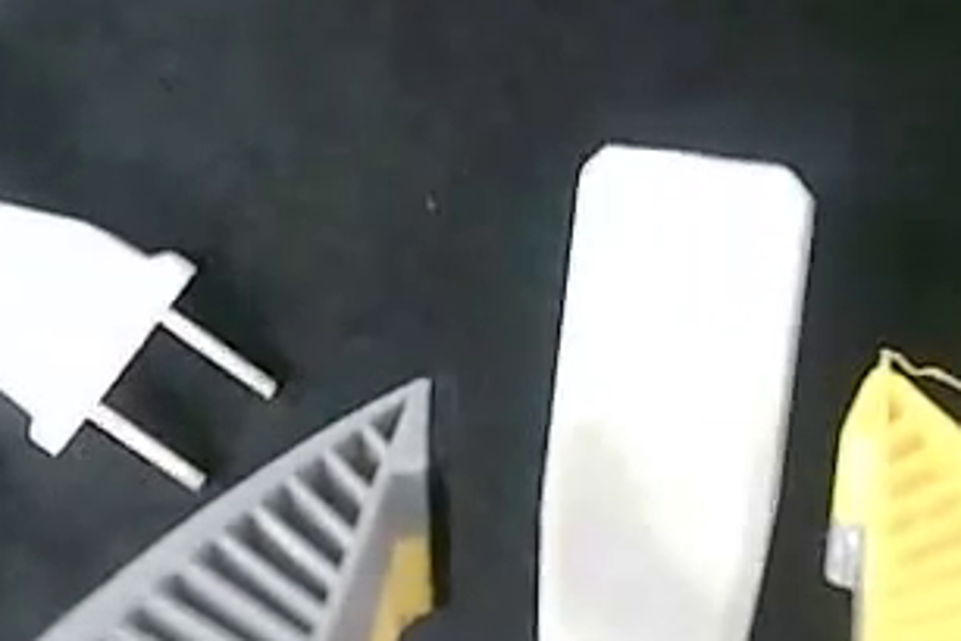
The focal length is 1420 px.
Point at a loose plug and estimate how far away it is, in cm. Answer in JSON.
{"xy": [20, 298], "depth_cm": 14.8}
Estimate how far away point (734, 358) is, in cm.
13.2
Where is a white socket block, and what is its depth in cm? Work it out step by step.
Location: (677, 323)
Endpoints: (536, 550), (760, 575)
Apparent size = sqrt((760 - 536)**2 + (575 - 550)**2) = 225 px
Real size ~ 2.1 cm
Distance = focal length * real size / apparent size = 1420 * 2.1 / 225 = 13.3 cm
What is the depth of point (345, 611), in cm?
10.0
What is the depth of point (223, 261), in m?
0.17
